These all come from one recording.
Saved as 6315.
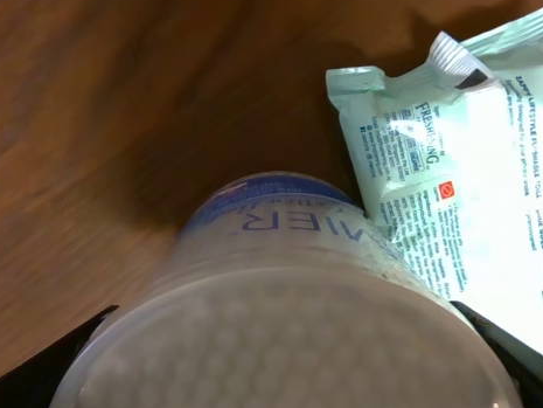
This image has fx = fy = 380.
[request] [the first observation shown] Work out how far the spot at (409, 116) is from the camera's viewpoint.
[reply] Approx. 12.2 centimetres.
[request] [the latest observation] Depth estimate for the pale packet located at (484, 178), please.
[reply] Approx. 12.9 centimetres.
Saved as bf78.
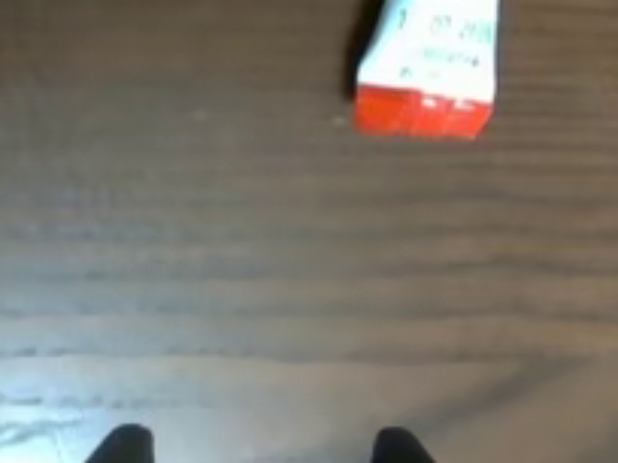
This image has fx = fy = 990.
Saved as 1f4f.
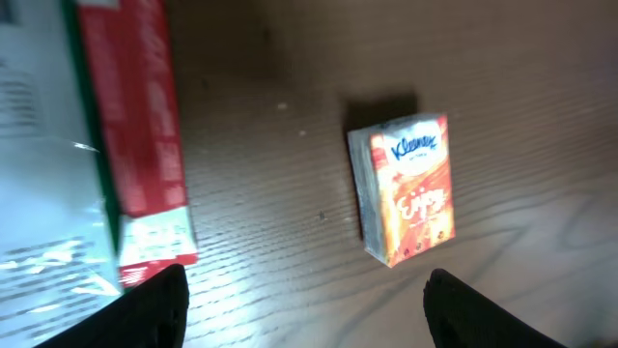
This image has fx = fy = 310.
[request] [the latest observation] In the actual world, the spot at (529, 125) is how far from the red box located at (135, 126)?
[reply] Approx. 25.8 centimetres.
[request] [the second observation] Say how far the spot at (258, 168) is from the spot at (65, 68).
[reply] Approx. 4.6 centimetres.
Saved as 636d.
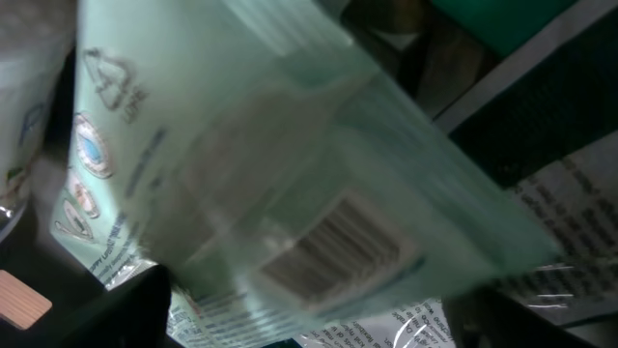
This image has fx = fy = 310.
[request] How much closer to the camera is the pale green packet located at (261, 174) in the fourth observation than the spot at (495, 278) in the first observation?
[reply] 7.2 centimetres.
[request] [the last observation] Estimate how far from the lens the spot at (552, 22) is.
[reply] Approx. 5.0 centimetres.
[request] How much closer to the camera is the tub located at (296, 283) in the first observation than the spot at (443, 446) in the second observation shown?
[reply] 18.1 centimetres.
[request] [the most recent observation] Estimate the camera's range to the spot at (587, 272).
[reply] Approx. 7.3 centimetres.
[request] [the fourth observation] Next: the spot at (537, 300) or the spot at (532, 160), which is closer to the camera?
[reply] The spot at (532, 160).
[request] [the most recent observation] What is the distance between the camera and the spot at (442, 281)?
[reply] Approx. 7.5 centimetres.
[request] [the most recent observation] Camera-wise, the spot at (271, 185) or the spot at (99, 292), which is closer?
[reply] The spot at (271, 185).
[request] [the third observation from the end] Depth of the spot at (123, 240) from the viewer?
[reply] Approx. 20.5 centimetres.
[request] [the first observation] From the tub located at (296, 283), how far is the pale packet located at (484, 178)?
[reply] Approx. 10.2 centimetres.
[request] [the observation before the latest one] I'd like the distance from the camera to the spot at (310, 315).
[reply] Approx. 19.0 centimetres.
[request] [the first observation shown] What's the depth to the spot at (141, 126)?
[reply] Approx. 13.8 centimetres.
